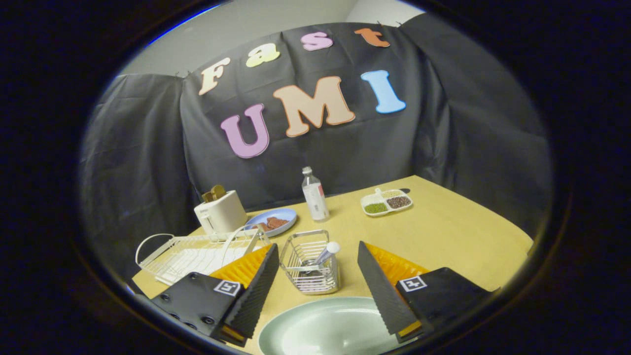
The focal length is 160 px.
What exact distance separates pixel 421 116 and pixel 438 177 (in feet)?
1.203

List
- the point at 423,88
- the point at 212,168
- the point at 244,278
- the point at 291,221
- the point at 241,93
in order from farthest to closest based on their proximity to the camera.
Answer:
the point at 212,168, the point at 241,93, the point at 423,88, the point at 291,221, the point at 244,278

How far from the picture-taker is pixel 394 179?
0.723 meters

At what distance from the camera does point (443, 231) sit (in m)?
0.270

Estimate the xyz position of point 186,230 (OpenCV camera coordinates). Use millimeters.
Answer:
(-788, 315, 662)

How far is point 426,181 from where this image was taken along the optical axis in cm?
56.7

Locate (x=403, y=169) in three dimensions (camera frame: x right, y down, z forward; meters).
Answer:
(0.400, -0.079, 0.696)

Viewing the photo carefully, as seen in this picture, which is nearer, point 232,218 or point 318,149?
point 232,218

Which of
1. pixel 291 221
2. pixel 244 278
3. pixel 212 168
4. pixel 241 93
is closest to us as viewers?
pixel 244 278

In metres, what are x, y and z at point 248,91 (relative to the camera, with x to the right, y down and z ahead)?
(-0.402, -0.590, 0.697)

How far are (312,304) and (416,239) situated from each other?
0.841 ft

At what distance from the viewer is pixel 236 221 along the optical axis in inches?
21.31

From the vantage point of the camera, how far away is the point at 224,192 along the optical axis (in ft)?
1.945

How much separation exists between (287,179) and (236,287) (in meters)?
0.800

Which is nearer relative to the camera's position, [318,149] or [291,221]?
[291,221]

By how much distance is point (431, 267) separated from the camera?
0.646ft

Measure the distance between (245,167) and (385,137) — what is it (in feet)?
2.485

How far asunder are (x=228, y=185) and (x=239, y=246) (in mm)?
589

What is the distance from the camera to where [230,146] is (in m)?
0.800

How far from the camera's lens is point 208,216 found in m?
0.437

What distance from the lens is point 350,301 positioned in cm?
17.0

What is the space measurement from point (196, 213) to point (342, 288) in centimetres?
52.4

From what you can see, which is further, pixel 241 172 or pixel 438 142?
pixel 241 172
